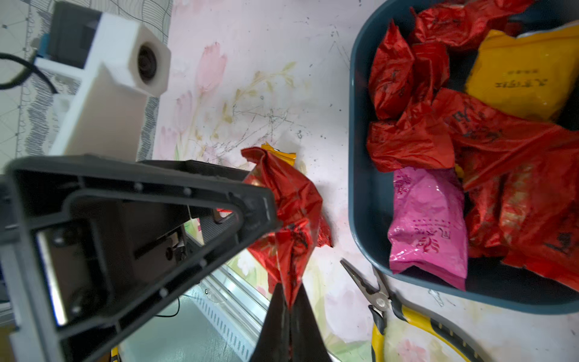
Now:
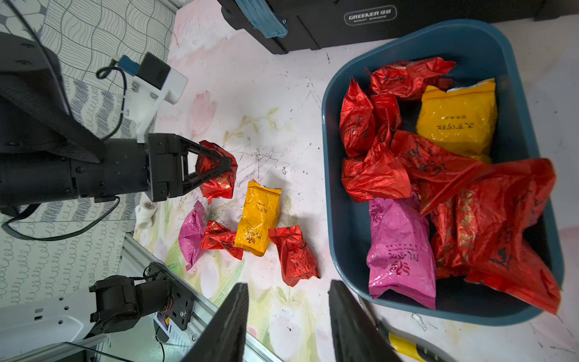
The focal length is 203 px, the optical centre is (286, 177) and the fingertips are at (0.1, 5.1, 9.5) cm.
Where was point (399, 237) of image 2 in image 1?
[429, 212]
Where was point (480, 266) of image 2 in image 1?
[527, 250]
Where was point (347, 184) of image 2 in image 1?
[373, 151]
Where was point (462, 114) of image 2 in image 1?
[534, 67]
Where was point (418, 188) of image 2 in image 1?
[459, 159]
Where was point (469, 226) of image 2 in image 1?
[519, 204]
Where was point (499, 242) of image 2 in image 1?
[563, 226]
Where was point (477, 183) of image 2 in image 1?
[542, 155]
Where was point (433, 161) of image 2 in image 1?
[485, 127]
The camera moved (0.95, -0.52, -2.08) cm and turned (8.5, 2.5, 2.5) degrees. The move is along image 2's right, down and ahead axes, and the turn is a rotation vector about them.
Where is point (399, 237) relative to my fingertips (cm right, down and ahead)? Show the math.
Same point in image 1: (429, 212)
Lens distortion: small
Corrected for the turn = (429, 212) rotated by (-8.5, -2.5, -2.5) degrees = (423, 236)
Shift in x = 423 - 399 = 24 px
Pixels from centre = 423 - 286 = 137 px
Depth = (focal length * move right - pixels from centre * move ahead) / shift = (203 * 0.95 - 137 * (-2.08)) / 24 = (192.85 - (-284.96)) / 24 = 477.81 / 24 = 19.9 cm
Right of the camera ≈ 11.1 cm
Down from the camera ≈ 5.5 cm
Offset = (right, down, depth) - fingertips = (11.1, 5.5, 19.9) - (0.1, 5.1, 9.5) = (11.0, 0.4, 10.4) cm
Between the fingers? no
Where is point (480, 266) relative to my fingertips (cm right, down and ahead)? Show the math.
Same point in image 1: (527, 250)
Lens distortion: small
Corrected for the turn = (527, 250) rotated by (-8.5, -2.5, -2.5) degrees = (524, 270)
Shift in x = 524 - 480 = 44 px
Pixels from centre = 524 - 286 = 238 px
Depth = (focal length * move right - pixels from centre * move ahead) / shift = (203 * 0.95 - 238 * (-2.08)) / 44 = (192.85 - (-495.04)) / 44 = 687.89 / 44 = 15.6 cm
Right of the camera ≈ 15.0 cm
Down from the camera ≈ 6.4 cm
Offset = (right, down, depth) - fingertips = (15.0, 6.4, 15.6) - (0.1, 5.1, 9.5) = (14.9, 1.3, 6.1) cm
Between the fingers? no
